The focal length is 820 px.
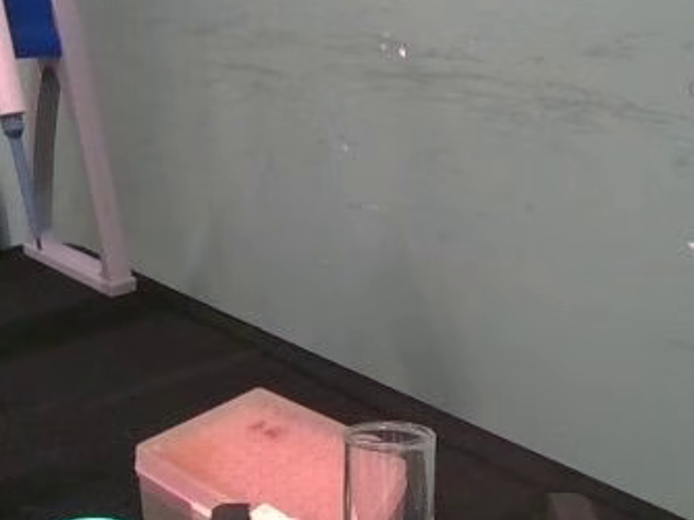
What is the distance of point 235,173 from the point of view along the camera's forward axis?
1.105 m

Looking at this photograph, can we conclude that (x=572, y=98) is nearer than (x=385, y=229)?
Yes

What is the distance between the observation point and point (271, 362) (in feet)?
1.972

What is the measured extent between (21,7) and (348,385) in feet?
1.355

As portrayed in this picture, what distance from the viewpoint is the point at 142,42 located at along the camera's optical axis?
1.191 meters

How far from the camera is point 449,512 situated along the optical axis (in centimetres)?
43.6

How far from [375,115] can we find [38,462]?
544 mm

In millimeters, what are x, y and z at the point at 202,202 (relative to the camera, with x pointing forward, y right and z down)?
(1179, -208, -83)

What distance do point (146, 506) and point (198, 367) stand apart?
19.9 centimetres

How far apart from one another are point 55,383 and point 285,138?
516mm

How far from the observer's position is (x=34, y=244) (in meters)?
0.829

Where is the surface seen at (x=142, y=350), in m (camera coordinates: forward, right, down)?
(0.621, -0.154, 0.068)

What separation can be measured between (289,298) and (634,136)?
0.535 m

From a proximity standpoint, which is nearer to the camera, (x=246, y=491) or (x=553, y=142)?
(x=246, y=491)

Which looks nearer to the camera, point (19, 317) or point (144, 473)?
point (144, 473)

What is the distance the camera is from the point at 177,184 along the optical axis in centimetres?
121.3

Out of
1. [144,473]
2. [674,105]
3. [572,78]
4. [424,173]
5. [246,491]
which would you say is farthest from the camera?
[424,173]

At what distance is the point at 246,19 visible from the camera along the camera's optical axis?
1.013m

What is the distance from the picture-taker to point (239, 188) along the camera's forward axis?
1.105 m

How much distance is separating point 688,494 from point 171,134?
0.823 meters

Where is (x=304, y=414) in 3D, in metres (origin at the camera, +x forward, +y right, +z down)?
(0.419, -0.022, 0.079)

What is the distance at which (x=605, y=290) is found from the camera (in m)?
0.746

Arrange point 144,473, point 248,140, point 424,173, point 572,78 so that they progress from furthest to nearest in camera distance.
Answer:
1. point 248,140
2. point 424,173
3. point 572,78
4. point 144,473
